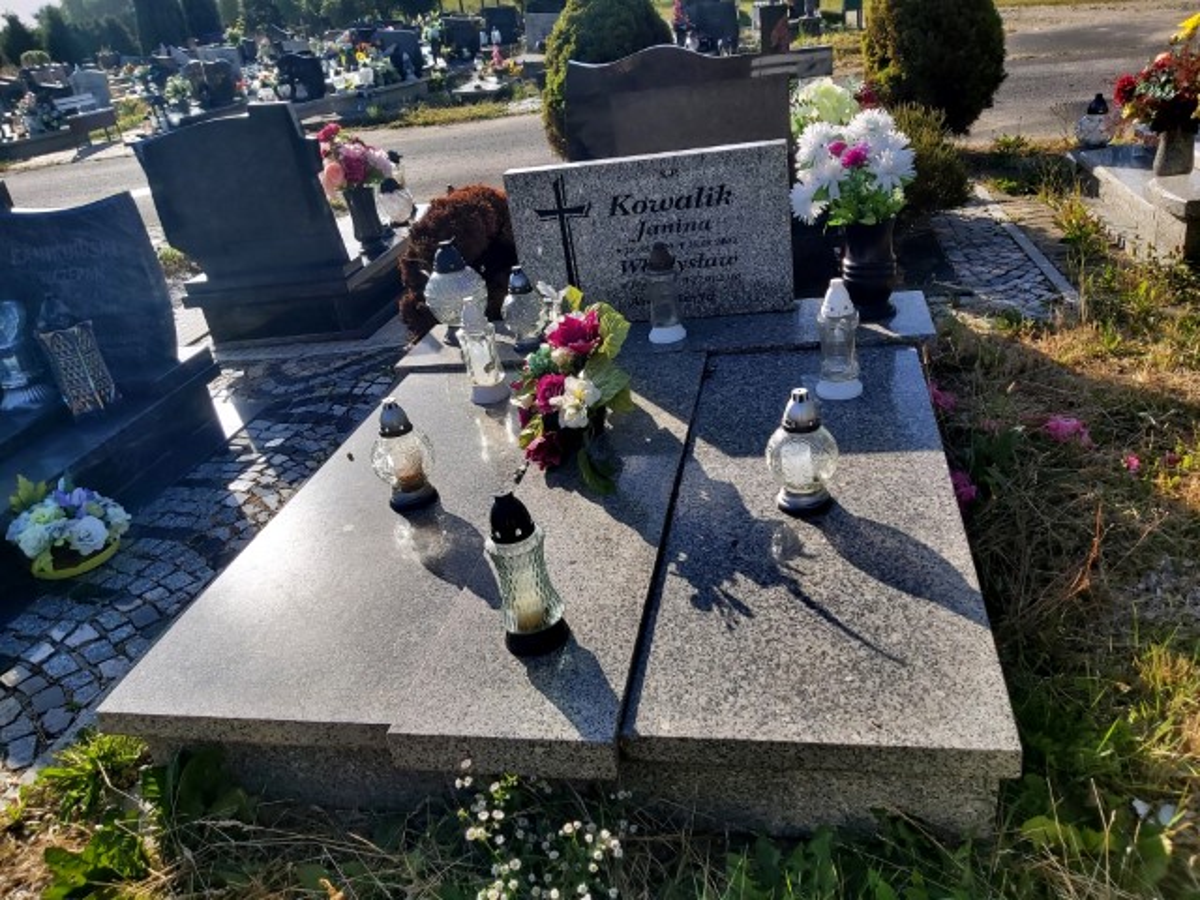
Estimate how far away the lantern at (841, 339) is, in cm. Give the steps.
Opposite edges: (839, 278), (838, 400)
Real size ≈ 30.1 cm
Size in the image = √((839 - 838)² + (400 - 278)²) = 122 px
Focal length ≈ 900 px
Distance = focal length · real size / size in the image = 900 · 30.1 / 122 = 222.0 cm
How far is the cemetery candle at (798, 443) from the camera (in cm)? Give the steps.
Opposite edges: (792, 390), (822, 510)
Real size ≈ 25.0 cm
Size in the image = √((822 - 792)² + (510 - 390)²) = 124 px
Distance = focal length · real size / size in the image = 900 · 25.0 / 124 = 181.5 cm
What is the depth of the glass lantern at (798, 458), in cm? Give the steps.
Opposite edges: (791, 390), (822, 509)
Real size ≈ 25.0 cm
Size in the image = √((822 - 791)² + (509 - 390)²) = 123 px
Distance = focal length · real size / size in the image = 900 · 25.0 / 123 = 182.9 cm
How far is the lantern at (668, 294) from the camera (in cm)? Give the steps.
Opposite edges: (664, 242), (668, 345)
Real size ≈ 31.2 cm
Size in the image = √((668 - 664)² + (345 - 242)²) = 103 px
Distance = focal length · real size / size in the image = 900 · 31.2 / 103 = 272.6 cm
